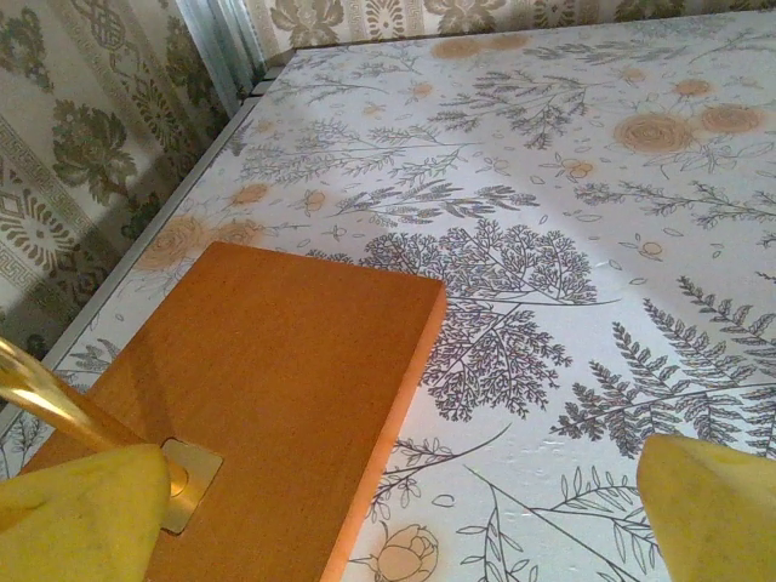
[request] Follow the gripper's pointing line: does it get within 3.2cm of the orange wooden board at (267, 400)? Write 1 for yes and 0 for no.
[reply] 0
[request] What movement along the gripper's own three axes takes its tips to the gold stem at (49, 406) in centimetres? Roughly is fine.
[reply] 8 to the left, 0 up, 2 forward
[request] What forward advance puts the fingertips level with the orange wooden board at (267, 400) in centimetres? Roughly is fine. Leave out the unit.
[reply] 6
